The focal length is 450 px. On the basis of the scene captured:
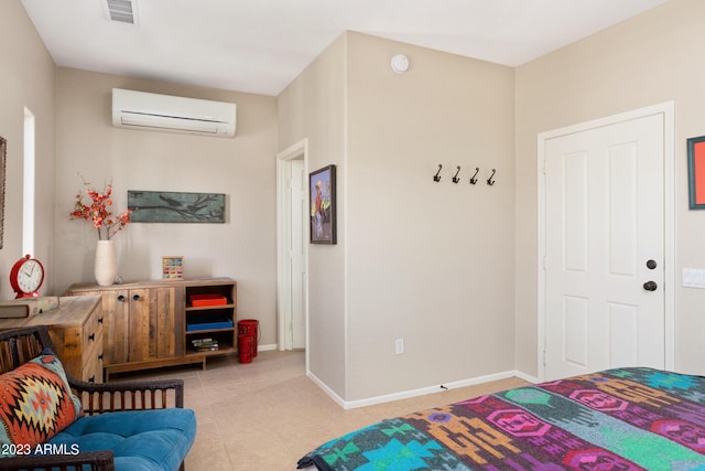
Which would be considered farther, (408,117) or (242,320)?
(242,320)

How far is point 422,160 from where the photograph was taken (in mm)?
3465

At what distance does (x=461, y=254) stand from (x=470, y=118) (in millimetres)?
1124

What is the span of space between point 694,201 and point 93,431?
3.34m

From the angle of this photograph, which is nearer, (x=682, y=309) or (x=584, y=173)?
(x=682, y=309)

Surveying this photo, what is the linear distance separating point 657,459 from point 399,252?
2319 millimetres

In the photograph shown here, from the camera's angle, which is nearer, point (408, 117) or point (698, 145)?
point (698, 145)

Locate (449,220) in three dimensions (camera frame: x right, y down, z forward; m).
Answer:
(0.78, -0.12, 3.58)

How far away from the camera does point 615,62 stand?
308 cm

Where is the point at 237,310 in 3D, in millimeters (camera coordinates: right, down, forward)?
(-1147, 746, 4438)

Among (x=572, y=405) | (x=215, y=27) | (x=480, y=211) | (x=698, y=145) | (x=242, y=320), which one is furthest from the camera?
(x=242, y=320)

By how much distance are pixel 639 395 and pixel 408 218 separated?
203 cm

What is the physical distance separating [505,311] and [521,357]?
42 centimetres

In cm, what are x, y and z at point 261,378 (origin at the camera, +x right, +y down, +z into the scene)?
(-78, 122, 380)

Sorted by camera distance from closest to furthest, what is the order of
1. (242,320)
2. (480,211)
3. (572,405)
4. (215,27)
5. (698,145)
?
1. (572,405)
2. (698,145)
3. (215,27)
4. (480,211)
5. (242,320)

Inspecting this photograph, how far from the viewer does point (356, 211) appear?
3.22m

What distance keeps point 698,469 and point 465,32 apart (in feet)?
9.65

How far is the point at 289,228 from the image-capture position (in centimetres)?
470

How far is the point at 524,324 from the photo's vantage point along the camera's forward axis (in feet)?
12.5

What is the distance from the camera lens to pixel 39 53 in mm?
3268

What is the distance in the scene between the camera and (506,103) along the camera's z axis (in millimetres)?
3852

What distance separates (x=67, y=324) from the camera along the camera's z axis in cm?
207

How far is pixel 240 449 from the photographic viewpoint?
8.41 ft
